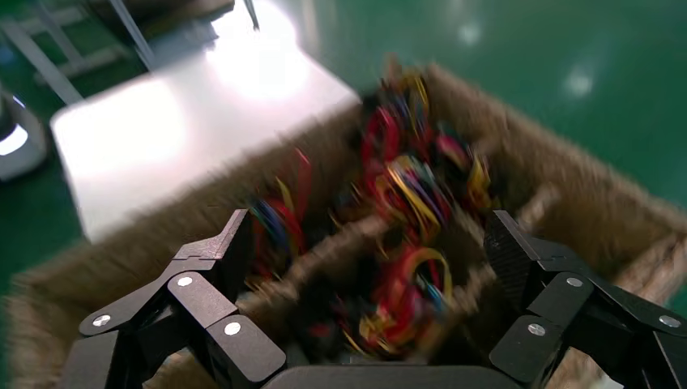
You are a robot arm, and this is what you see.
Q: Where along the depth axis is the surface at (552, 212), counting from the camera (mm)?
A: 294 mm
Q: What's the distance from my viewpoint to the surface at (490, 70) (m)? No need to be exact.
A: 1.79 m
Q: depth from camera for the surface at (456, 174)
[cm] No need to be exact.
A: 27 cm
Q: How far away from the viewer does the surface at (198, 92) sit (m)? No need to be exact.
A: 0.77 m
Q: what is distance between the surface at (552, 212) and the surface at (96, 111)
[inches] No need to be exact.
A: 35 in
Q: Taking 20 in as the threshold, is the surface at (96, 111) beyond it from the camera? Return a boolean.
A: true
